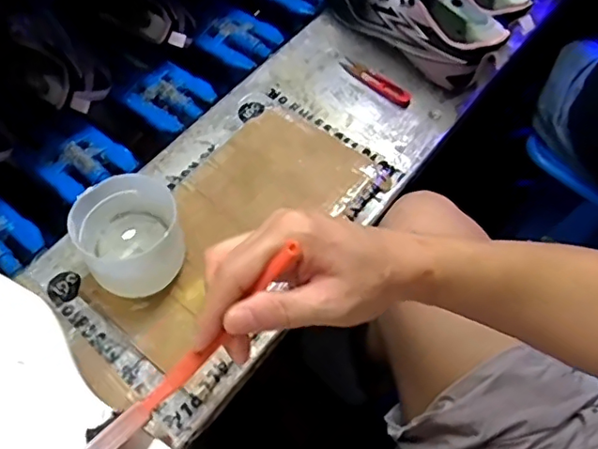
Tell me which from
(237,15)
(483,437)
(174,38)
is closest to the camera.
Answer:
(483,437)

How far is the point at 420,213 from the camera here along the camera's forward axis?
0.606 meters

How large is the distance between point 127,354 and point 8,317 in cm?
17.1

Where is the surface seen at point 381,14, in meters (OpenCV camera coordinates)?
(0.098, -0.255, 0.678)

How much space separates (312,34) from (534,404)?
49.4cm

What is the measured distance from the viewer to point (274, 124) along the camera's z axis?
638 millimetres

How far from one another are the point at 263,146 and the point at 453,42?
24.9cm

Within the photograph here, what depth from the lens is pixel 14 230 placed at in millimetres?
597

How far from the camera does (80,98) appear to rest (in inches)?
25.04

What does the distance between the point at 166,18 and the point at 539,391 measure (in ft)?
1.897

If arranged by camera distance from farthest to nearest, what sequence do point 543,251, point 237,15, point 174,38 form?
point 237,15
point 174,38
point 543,251

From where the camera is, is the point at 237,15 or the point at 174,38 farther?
the point at 237,15

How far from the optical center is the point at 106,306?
1.724 feet

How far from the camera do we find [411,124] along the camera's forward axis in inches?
26.26

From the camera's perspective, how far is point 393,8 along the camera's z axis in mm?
662

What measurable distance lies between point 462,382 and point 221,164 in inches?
12.83

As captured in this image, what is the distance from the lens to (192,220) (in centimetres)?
57.4

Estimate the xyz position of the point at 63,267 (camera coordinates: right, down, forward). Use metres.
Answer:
(-0.236, 0.042, 0.542)

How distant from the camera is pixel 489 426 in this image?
516 mm

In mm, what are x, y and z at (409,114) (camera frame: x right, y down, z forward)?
(130, -132, 671)

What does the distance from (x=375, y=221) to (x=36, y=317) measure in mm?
365

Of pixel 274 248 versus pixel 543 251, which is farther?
pixel 543 251

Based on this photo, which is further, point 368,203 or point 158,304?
point 368,203
